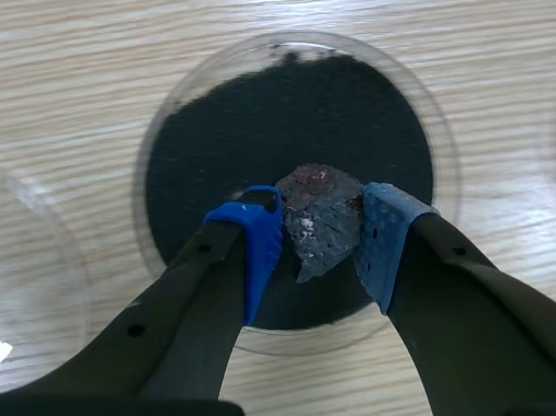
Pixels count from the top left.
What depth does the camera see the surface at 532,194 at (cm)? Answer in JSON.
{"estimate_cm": 14.1}

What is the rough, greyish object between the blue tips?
It is a rough piece of rock or mineral.

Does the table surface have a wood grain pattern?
Yes, it has a light wood grain pattern.

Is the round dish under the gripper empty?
No, it has a dark material in it.

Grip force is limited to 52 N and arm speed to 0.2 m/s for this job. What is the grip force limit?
52 N

